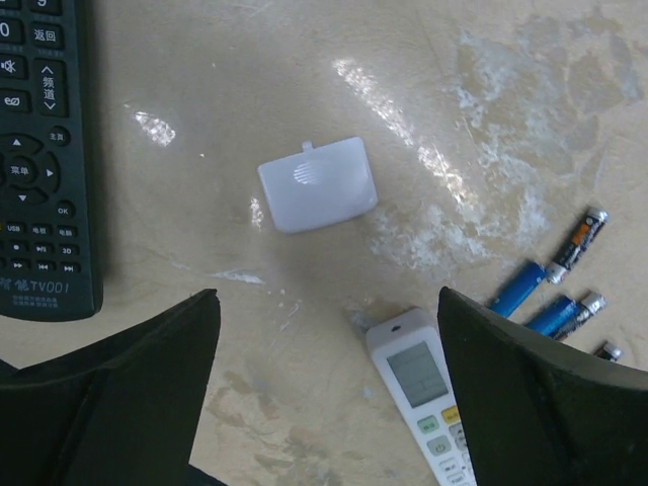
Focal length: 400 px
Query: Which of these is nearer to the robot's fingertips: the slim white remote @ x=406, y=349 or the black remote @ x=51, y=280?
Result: My pick is the slim white remote.
